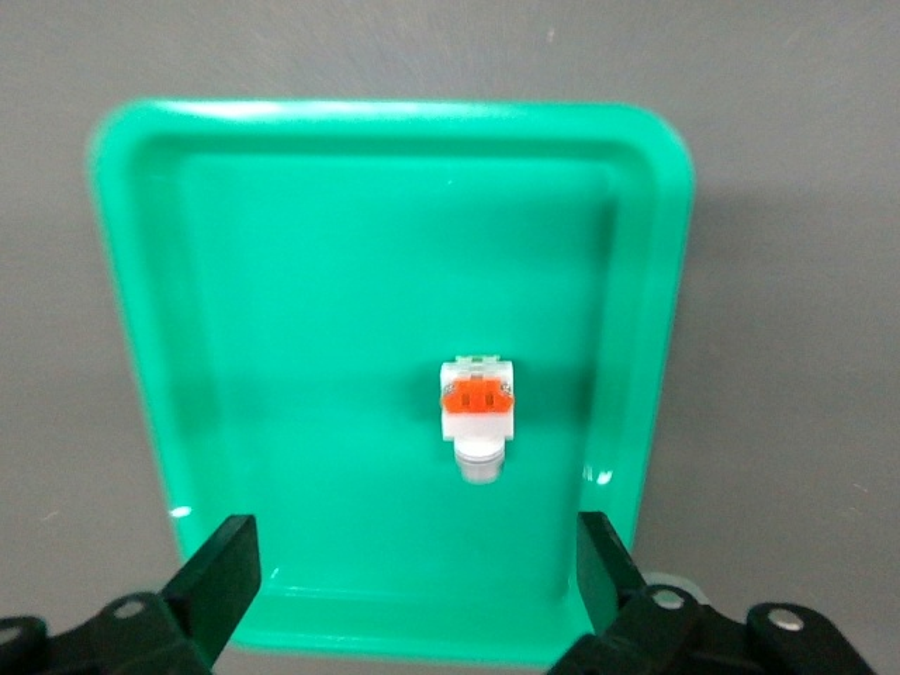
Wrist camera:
Looking at this frame, should the TCP go left to align with the green tray located at (311,252)? yes
What forward advance puts the fingertips level with the green tray located at (311,252)? 12.2 cm
